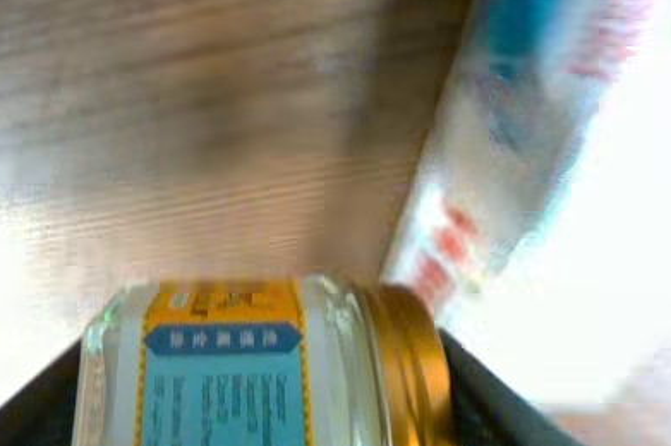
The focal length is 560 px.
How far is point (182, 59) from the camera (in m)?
0.098
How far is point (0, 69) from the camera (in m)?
0.095
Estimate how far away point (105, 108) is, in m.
0.102
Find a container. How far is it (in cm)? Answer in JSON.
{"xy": [272, 376], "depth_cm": 6.7}
